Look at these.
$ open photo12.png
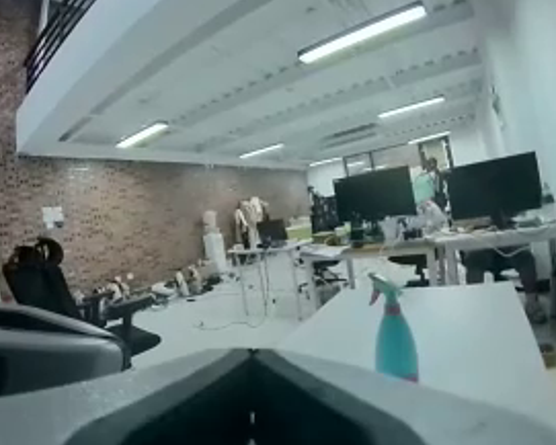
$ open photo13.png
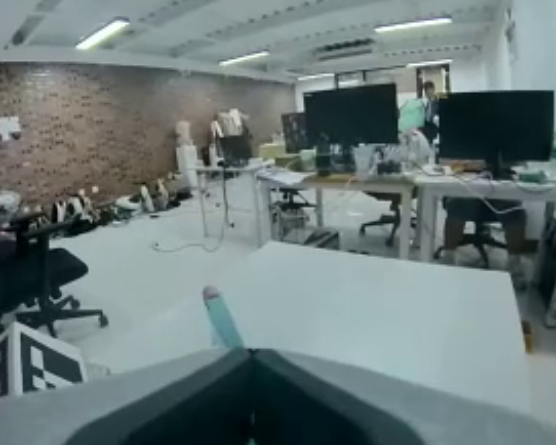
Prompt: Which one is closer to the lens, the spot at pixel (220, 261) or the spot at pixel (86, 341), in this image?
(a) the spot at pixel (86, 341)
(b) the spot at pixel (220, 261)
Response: a

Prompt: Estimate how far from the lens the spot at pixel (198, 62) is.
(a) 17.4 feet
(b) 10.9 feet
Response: a

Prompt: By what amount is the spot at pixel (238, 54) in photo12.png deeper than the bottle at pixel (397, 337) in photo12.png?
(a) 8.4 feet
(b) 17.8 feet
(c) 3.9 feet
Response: a

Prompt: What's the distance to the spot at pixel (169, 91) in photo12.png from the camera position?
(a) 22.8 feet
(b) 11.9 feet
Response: b

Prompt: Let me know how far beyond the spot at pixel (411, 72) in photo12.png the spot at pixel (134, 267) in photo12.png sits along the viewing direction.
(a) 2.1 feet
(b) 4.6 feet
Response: a

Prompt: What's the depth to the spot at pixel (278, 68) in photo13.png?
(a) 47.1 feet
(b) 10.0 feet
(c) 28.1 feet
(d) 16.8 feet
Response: d

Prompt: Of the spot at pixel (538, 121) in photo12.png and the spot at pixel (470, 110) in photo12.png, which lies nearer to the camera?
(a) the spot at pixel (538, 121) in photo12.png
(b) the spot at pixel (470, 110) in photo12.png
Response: a

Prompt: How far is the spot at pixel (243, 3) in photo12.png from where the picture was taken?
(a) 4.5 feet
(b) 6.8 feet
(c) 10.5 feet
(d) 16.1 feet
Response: b

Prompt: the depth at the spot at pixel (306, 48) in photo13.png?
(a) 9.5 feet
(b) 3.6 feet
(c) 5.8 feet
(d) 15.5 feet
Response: d

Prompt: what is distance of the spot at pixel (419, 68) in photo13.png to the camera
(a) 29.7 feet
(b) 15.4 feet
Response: b

